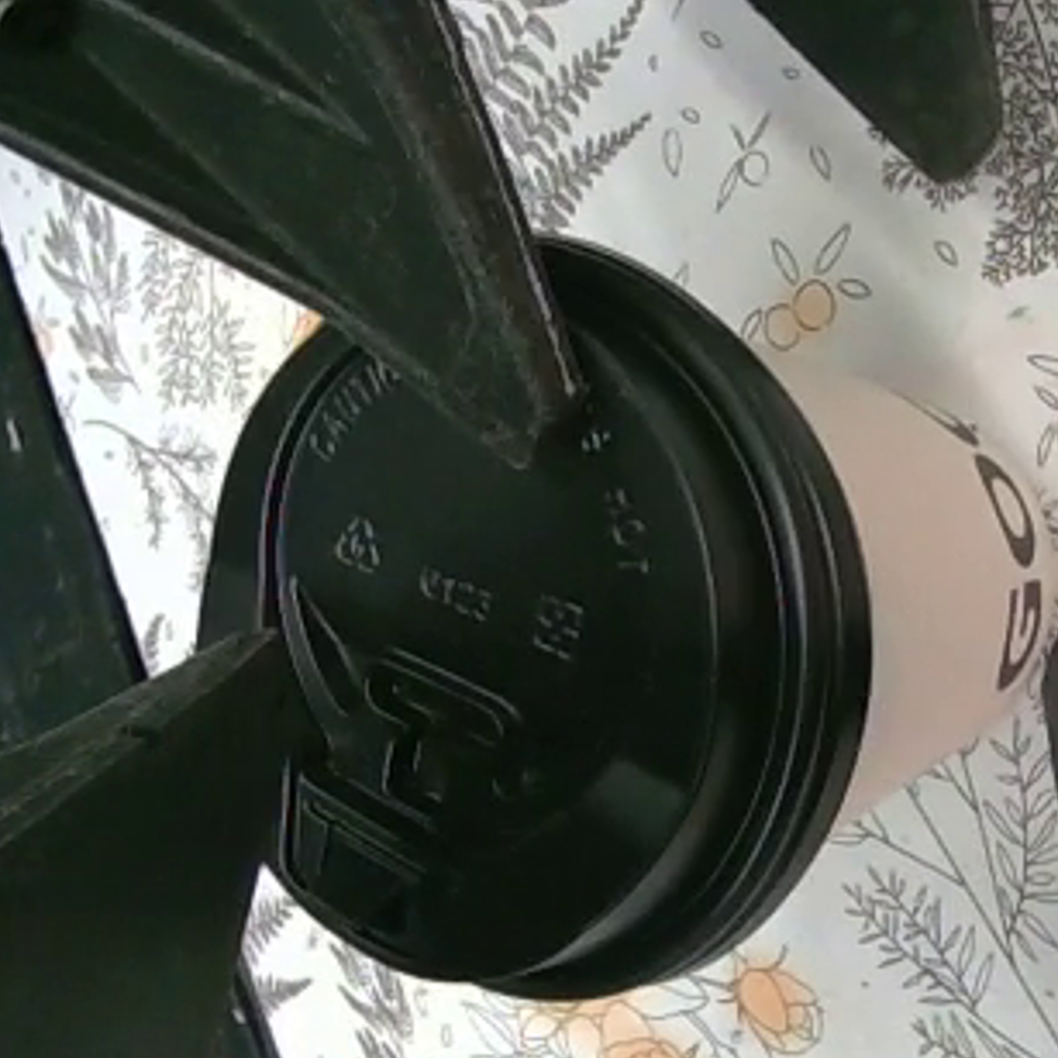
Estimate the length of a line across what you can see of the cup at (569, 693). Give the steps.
True span: about 7.7 cm
Endpoints: (433, 977), (740, 341)
Span in the image = sqrt((740 - 433)^2 + (977 - 341)^2) = 706 px
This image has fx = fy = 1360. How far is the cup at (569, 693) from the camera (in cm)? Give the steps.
Depth = focal length * true span / span in the image = 1360 * 7.7 / 706 = 14.8 cm
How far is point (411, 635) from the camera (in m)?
0.157
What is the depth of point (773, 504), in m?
0.137
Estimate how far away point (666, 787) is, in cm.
13.5
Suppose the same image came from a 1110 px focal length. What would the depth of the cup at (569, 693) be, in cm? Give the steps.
Depth = focal length * true span / span in the image = 1110 * 7.7 / 706 = 12.1 cm
